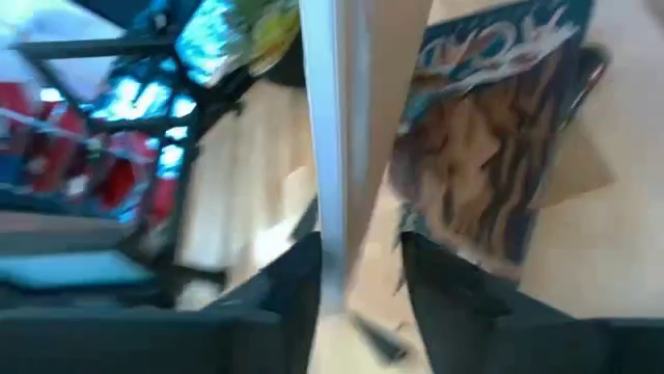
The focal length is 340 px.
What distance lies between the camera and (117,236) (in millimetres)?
321

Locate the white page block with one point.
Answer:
(332, 187)

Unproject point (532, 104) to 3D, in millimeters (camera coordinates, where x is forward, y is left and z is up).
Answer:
(182, -108, 47)

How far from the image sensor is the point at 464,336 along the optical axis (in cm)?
6.7

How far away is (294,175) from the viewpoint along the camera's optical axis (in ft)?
1.283

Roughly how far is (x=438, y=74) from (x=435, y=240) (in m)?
0.119

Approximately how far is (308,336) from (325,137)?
1.91 inches

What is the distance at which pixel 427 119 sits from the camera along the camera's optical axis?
0.229 meters

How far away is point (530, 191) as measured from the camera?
0.170 metres

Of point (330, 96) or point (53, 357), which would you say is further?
point (330, 96)

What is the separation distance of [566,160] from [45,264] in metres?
0.447

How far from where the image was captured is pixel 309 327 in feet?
0.265

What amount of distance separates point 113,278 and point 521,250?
0.386 m

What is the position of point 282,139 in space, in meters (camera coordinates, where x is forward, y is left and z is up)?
(0.439, 0.068, 0.066)

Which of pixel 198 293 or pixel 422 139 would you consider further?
pixel 198 293

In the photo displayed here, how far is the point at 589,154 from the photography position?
184 millimetres

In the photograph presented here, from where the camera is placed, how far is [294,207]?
0.371m

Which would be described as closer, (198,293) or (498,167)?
(498,167)
